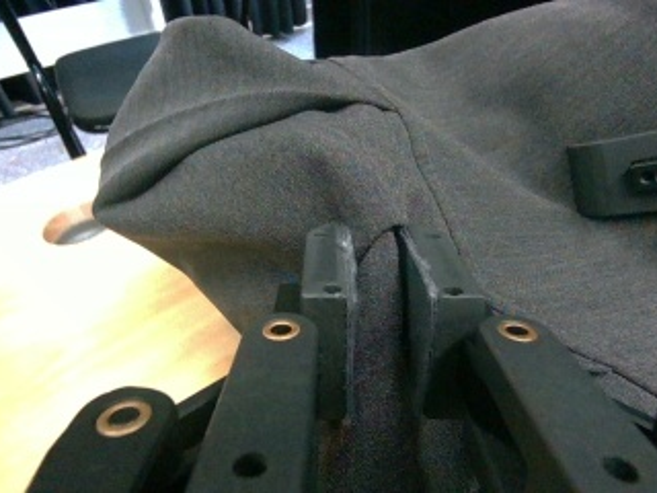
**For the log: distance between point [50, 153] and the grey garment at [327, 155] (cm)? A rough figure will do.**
It comes to 173 cm.

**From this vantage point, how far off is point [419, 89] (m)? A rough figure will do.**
I'd estimate 0.16 m.

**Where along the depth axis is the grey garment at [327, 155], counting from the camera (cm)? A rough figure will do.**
Close to 10 cm.

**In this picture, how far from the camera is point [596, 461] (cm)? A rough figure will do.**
It's about 5 cm away.

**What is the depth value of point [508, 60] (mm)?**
I'd say 159 mm.

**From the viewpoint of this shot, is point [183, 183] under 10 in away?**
yes

